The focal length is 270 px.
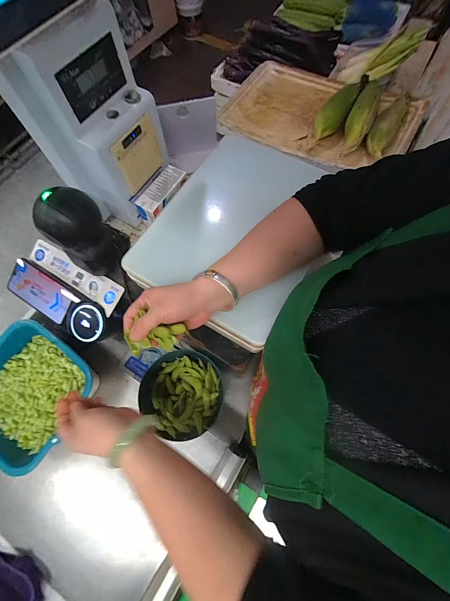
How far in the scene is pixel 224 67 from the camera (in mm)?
1140

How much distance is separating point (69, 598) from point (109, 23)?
923 millimetres

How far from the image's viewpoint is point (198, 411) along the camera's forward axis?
0.48 meters

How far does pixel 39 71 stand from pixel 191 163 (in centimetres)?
38.0

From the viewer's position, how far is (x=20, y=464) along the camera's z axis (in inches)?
18.73

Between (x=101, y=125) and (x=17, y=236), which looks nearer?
(x=101, y=125)

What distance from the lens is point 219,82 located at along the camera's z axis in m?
1.16

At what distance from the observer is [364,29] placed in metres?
1.14

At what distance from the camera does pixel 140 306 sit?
0.34m

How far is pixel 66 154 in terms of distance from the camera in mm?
408

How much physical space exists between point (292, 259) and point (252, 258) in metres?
0.06

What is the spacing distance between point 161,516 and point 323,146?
0.87 meters

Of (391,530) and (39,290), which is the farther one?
(39,290)

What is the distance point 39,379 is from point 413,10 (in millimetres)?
2095

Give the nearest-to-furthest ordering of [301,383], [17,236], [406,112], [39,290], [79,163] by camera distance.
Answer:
[301,383] < [79,163] < [39,290] < [406,112] < [17,236]

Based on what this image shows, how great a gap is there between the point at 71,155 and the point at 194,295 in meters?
0.30

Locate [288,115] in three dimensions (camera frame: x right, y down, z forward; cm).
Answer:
(19.5, -56.7, 81.9)

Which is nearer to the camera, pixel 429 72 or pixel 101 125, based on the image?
pixel 101 125

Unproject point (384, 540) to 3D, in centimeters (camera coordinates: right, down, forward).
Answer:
(9.0, 13.4, 14.9)

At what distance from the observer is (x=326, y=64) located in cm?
111.3

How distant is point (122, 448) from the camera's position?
307mm

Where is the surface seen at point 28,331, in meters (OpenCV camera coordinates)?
(-0.402, 0.064, 0.547)

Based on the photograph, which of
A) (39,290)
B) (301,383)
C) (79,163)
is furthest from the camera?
(39,290)
